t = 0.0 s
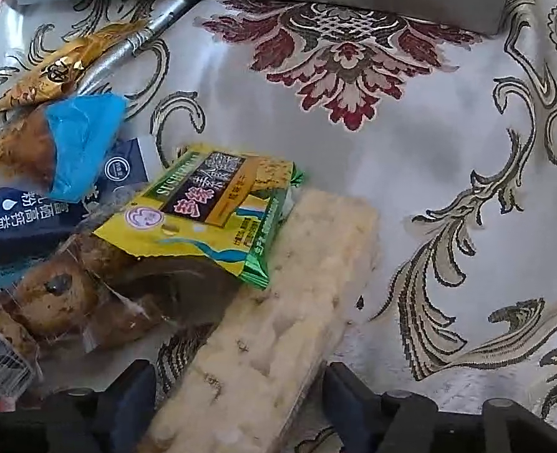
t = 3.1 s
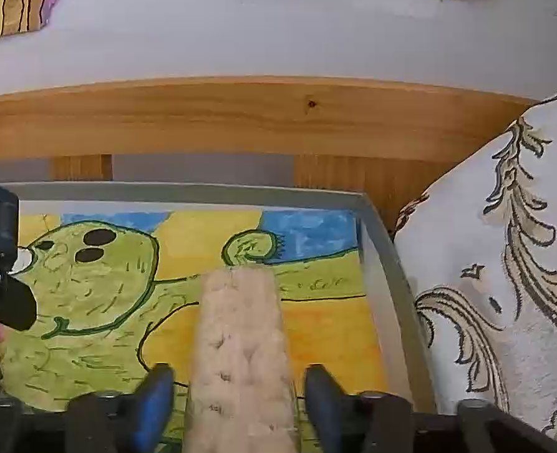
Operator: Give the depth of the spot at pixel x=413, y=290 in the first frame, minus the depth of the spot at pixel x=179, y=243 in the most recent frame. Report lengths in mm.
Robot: -123 mm
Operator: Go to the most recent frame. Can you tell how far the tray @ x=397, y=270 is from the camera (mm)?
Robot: About 224 mm
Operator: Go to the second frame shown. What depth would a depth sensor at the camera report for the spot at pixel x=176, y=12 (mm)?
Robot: About 371 mm
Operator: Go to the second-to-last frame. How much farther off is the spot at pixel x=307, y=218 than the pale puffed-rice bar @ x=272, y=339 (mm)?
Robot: About 43 mm
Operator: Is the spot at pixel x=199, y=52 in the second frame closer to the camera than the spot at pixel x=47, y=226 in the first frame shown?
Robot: No
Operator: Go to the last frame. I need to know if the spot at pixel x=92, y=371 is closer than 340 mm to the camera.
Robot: Yes
